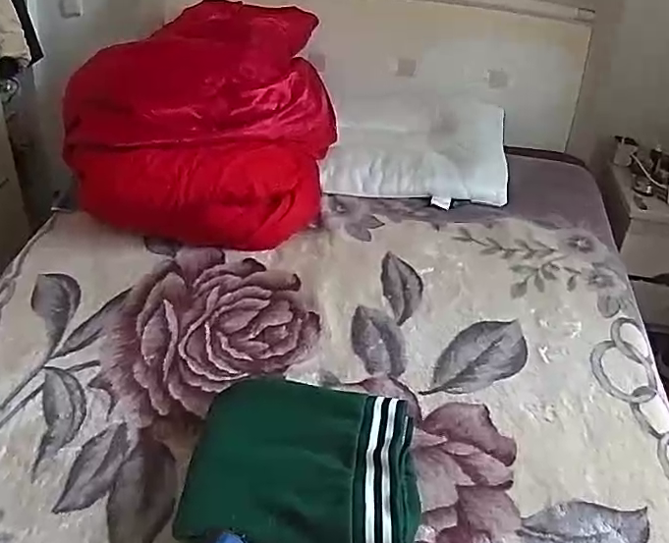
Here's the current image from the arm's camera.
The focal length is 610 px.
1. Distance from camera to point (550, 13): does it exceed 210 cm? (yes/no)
no
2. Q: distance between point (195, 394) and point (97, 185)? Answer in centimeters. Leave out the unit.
59.3
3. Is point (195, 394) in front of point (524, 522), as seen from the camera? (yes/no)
no
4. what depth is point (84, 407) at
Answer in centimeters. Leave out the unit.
109.9
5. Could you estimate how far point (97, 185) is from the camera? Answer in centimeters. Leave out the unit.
138.3
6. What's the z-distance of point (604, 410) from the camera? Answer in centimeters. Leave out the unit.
111.5
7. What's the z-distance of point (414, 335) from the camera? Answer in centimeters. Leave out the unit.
128.4
